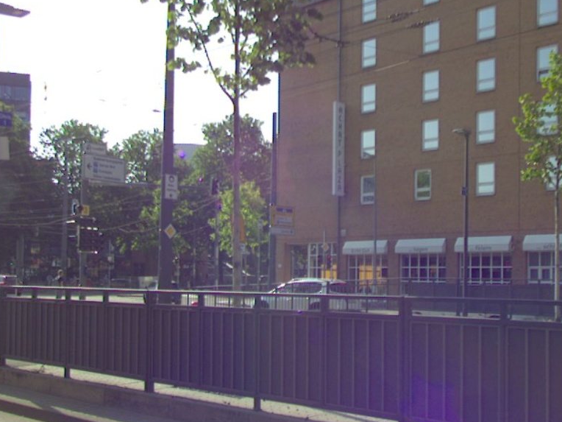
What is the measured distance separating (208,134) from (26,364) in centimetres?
7235

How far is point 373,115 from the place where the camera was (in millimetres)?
45344

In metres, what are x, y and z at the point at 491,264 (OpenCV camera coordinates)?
(11.69, 2.92, 41.17)

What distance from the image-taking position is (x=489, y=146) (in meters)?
40.0

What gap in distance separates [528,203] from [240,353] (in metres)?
34.6

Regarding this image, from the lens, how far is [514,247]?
37.9 metres

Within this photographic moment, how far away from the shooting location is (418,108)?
43.2 metres

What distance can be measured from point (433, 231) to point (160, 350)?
3641 cm

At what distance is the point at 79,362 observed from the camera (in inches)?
302

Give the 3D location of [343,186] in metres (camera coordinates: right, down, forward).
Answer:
(3.88, -1.43, 46.24)

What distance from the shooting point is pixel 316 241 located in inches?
1882

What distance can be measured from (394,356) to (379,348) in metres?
0.15

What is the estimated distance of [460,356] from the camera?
15.8 feet

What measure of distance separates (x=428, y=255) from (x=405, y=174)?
4990 millimetres

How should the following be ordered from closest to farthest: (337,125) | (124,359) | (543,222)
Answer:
1. (124,359)
2. (543,222)
3. (337,125)

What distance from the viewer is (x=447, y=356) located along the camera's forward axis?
4897 mm

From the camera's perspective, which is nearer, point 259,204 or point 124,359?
point 124,359

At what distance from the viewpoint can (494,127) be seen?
131 ft

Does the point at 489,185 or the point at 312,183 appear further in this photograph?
the point at 312,183

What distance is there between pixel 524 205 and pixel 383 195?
878 cm

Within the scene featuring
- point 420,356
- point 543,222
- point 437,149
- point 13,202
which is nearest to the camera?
point 420,356

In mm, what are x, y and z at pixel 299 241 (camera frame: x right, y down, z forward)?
(1218, 2029, 48763)

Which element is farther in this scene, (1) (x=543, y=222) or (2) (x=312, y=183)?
(2) (x=312, y=183)
